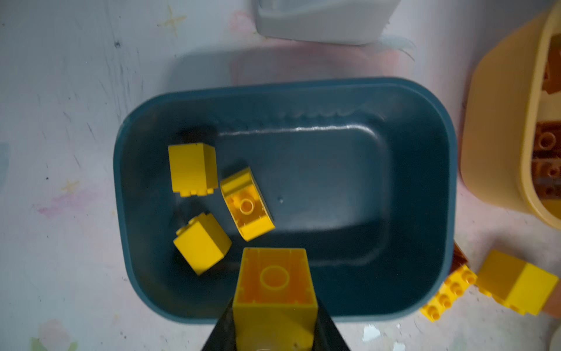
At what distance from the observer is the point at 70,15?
0.638ft

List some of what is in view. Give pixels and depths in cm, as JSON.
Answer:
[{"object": "yellow lego", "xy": [275, 292], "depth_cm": 7.8}, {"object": "dark blue tub", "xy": [437, 188], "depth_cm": 14.7}]

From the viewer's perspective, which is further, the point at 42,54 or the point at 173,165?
the point at 42,54

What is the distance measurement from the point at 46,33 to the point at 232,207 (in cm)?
24.7

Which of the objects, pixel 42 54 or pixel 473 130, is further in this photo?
pixel 42 54

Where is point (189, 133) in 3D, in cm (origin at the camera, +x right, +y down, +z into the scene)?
(-8.5, -5.1, 19.7)

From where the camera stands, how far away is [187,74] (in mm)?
197

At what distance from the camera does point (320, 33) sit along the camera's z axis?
17.6 cm

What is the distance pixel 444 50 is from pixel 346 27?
10.3 cm

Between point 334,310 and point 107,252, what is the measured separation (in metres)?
0.24

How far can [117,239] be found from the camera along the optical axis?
21.7 centimetres

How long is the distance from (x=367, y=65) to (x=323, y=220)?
0.488 ft

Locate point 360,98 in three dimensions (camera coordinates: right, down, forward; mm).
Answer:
(66, -64, 151)

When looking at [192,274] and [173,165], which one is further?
[192,274]

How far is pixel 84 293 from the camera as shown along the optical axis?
224 millimetres

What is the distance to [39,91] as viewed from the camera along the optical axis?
20.2 centimetres

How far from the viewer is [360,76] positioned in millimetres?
193

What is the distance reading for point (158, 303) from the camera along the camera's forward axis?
0.16 meters
